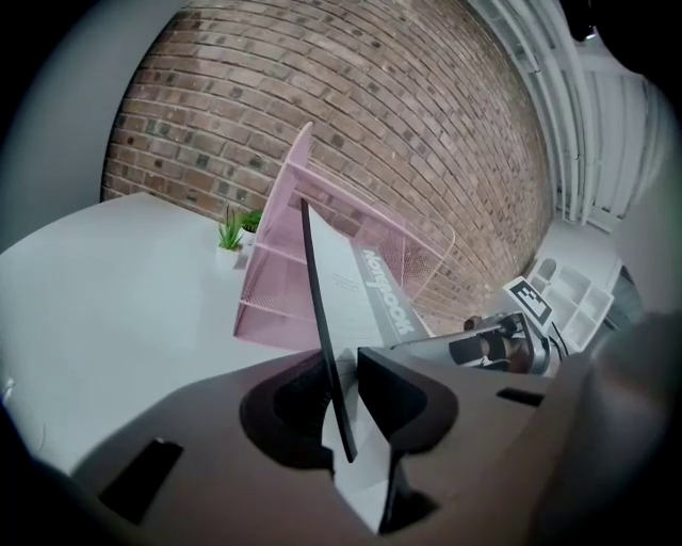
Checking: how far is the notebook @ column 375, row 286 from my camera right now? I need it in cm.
about 15.2 centimetres
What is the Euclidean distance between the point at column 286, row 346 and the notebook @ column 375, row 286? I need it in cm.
about 18.5 centimetres
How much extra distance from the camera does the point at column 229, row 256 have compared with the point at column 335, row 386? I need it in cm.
about 20.2 centimetres
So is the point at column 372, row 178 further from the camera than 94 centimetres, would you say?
no
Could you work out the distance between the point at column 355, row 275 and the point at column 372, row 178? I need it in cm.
about 49.8 centimetres
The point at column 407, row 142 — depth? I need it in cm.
about 46.5 centimetres
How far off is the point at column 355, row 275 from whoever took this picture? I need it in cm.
about 14.6 centimetres
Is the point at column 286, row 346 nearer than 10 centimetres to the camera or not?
no
